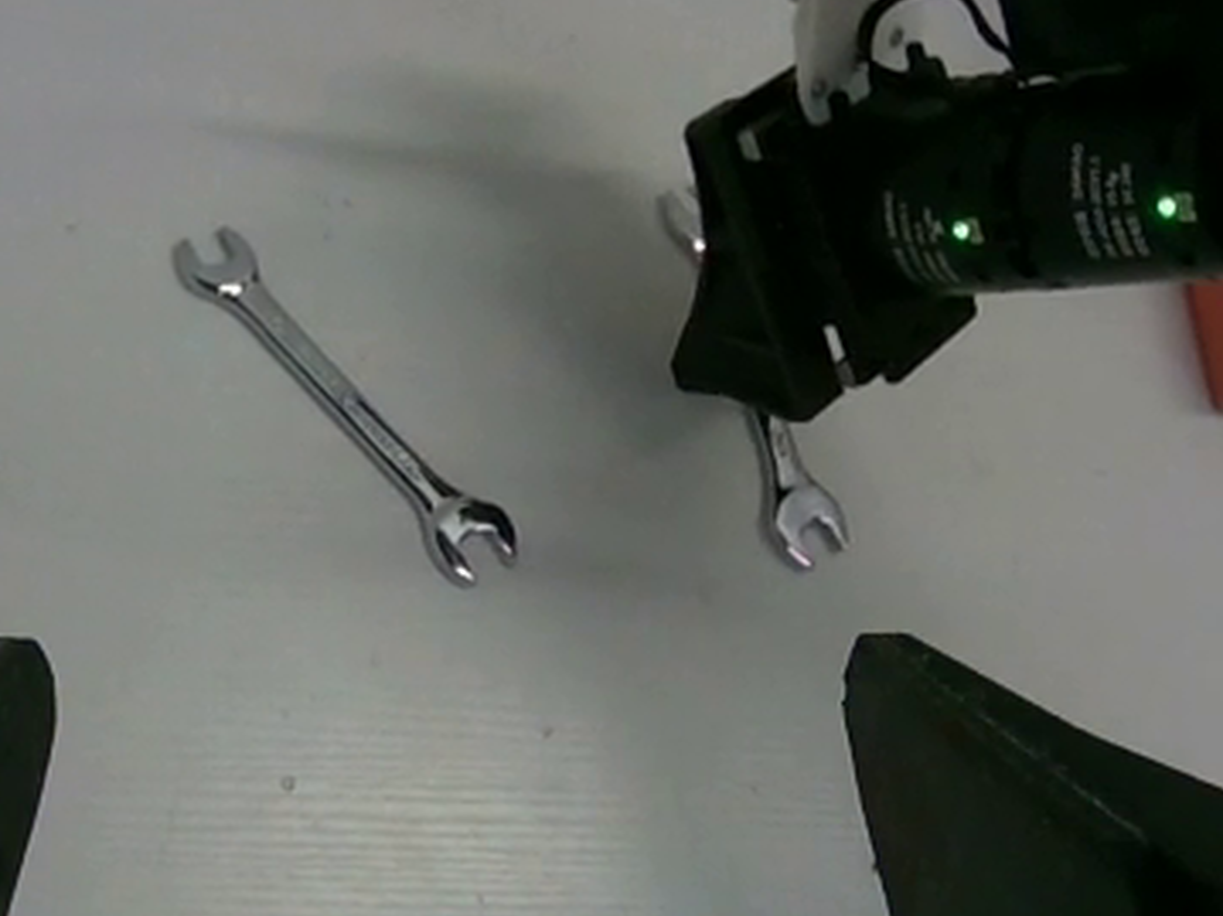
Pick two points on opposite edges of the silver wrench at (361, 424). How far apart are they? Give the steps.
Physical size ≈ 12.6 cm
Edges: (185, 241), (473, 541)
Apparent size = √((473 - 185)² + (541 - 241)²) = 416 px
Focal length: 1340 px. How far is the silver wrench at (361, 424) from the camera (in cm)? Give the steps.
Distance from the camera = focal length · physical size / apparent size = 1340 · 12.6 / 416 = 40.6 cm
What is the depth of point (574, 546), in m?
0.42
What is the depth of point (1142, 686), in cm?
49.7
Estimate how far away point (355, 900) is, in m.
0.36
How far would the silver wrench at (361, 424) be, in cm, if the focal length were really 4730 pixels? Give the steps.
Distance from the camera = focal length · physical size / apparent size = 4730 · 12.6 / 416 = 143.3 cm
